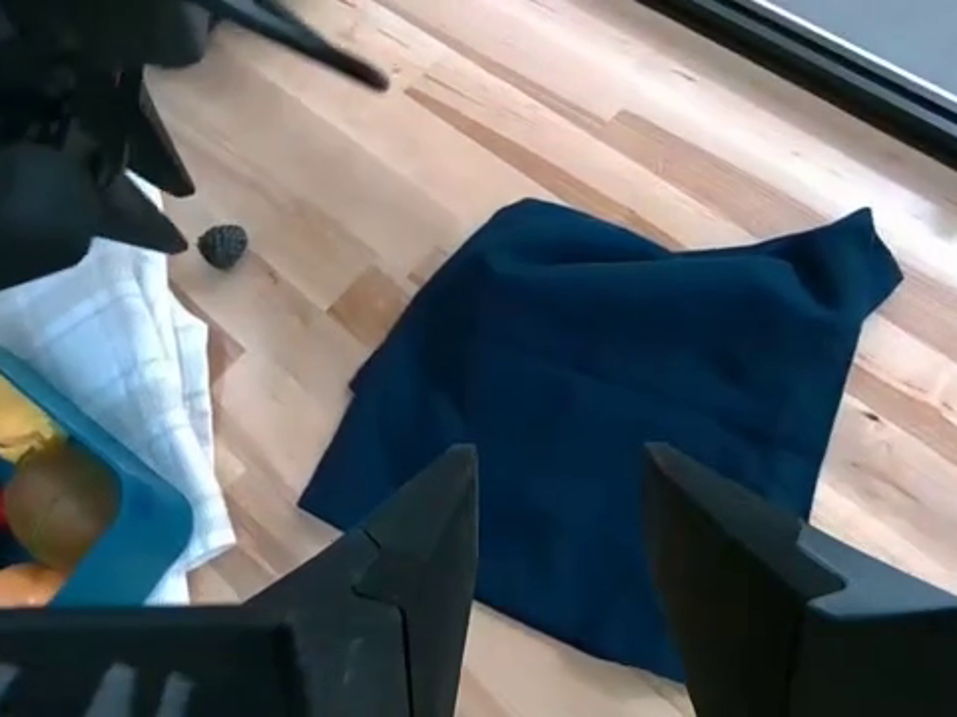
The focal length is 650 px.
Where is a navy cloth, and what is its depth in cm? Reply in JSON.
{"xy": [583, 345], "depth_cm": 31.6}
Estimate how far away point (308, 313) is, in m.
0.361
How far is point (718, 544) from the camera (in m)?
0.074
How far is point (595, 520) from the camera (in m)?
0.302
